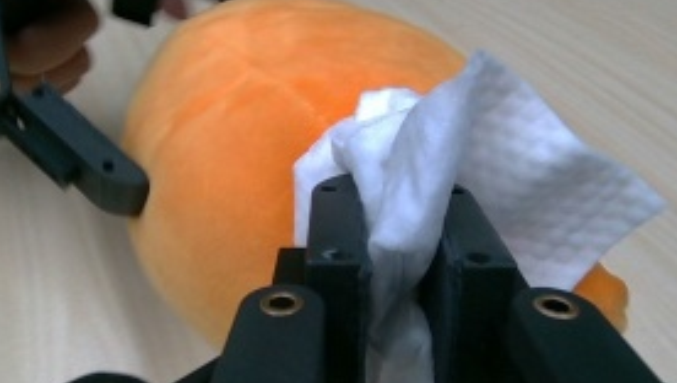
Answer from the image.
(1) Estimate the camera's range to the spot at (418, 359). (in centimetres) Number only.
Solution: 8.4
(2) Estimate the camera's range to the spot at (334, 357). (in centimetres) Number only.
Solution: 7.5
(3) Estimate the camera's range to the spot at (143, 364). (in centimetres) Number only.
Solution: 19.4
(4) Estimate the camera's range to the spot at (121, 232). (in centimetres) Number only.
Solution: 23.8
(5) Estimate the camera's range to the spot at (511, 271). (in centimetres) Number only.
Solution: 7.3
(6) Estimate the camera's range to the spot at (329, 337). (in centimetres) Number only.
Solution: 7.5
